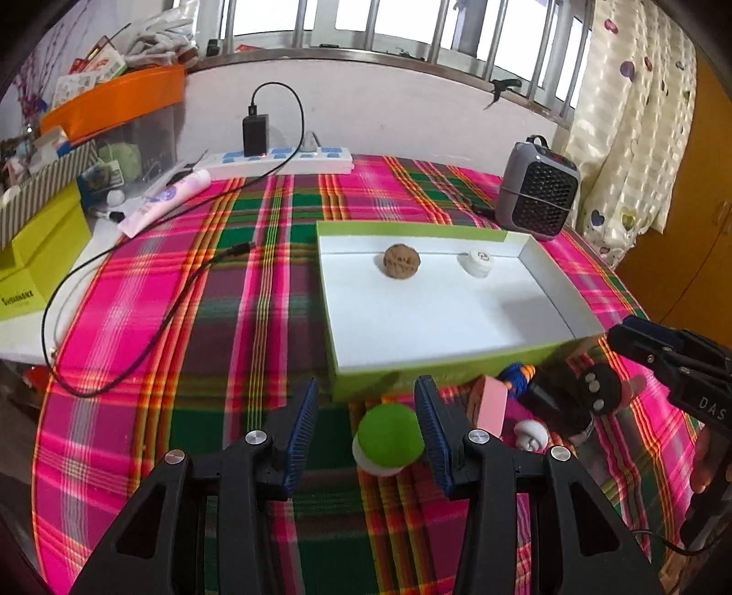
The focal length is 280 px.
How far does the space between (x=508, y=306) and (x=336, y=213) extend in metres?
0.211

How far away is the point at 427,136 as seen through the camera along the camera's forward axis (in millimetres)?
525

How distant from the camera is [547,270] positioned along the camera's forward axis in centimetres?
25.7

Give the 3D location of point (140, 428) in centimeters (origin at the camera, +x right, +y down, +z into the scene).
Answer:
(-14.2, 7.4, 12.3)

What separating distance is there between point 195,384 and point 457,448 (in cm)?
15.8

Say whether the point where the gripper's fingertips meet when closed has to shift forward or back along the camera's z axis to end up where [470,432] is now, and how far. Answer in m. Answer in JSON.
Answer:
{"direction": "back", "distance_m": 0.052}

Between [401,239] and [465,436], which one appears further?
[401,239]

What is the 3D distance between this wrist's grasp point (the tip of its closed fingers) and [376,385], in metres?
0.021

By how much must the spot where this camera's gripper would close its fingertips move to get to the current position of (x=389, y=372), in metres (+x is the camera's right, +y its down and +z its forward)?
(0.012, -0.003, 0.011)

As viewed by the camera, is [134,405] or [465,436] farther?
[134,405]

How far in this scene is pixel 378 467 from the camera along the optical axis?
0.116 metres

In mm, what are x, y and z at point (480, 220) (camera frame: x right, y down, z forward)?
(156, -123, 347)

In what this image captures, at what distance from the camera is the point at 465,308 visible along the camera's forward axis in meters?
0.229

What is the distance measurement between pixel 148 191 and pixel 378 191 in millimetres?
385

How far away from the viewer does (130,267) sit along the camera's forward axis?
0.689 ft

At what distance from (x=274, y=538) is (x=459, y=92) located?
2.388 feet

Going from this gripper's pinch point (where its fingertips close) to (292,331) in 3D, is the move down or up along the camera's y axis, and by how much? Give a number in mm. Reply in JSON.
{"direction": "up", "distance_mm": 20}

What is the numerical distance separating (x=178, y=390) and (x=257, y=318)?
7.8 cm

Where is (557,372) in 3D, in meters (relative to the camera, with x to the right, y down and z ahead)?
(0.162, 0.052, 0.193)

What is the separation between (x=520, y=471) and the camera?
63 millimetres

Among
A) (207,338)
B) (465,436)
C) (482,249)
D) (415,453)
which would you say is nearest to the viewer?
(465,436)

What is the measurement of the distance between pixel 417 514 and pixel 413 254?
0.193 meters

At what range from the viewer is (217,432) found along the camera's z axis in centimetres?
13.6

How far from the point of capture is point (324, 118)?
469 mm

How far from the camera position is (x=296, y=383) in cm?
16.6

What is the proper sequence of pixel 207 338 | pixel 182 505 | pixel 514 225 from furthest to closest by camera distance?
pixel 514 225, pixel 207 338, pixel 182 505

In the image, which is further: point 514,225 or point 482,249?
point 514,225
